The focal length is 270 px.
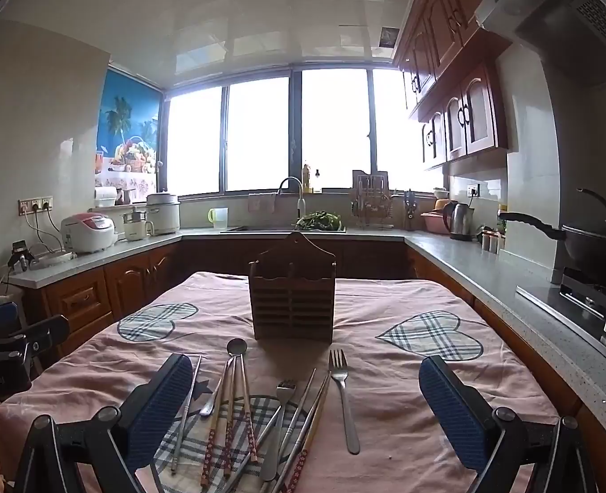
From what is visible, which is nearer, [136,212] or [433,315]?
[433,315]

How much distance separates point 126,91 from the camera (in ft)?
5.71

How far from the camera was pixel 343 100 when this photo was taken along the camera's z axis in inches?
85.72

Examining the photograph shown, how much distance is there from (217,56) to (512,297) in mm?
2532

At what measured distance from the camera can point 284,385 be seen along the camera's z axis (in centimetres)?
33.3

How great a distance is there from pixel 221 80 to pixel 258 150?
2.851 ft

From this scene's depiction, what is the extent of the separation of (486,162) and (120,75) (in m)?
2.75

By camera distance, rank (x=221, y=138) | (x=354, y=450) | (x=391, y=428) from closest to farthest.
(x=354, y=450) → (x=391, y=428) → (x=221, y=138)

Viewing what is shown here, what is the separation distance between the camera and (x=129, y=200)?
188.5 cm

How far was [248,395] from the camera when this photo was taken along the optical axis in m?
0.31

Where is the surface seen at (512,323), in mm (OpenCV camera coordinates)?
(409, 136, 404)

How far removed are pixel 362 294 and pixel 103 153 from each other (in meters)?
2.14

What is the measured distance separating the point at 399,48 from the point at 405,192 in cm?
120.7

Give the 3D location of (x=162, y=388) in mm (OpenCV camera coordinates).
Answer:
(-50, 48, 78)

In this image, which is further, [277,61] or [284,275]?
[277,61]

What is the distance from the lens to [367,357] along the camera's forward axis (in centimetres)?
40.5

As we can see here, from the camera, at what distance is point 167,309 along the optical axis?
0.58 m

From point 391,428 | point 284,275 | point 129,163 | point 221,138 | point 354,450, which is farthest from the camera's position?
point 221,138

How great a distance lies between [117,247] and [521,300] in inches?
69.92

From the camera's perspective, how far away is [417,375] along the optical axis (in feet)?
1.12

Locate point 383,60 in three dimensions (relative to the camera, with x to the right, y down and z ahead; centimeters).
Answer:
(70.6, -168.0, 196.9)

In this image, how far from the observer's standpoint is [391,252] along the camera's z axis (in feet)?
5.04

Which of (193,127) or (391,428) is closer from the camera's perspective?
(391,428)
